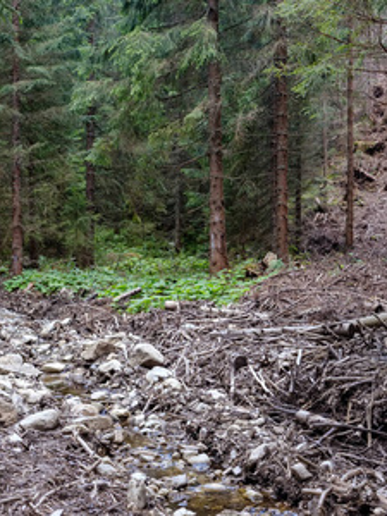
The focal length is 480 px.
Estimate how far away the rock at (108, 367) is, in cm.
723.4
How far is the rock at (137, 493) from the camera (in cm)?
361.3
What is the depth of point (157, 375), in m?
6.73
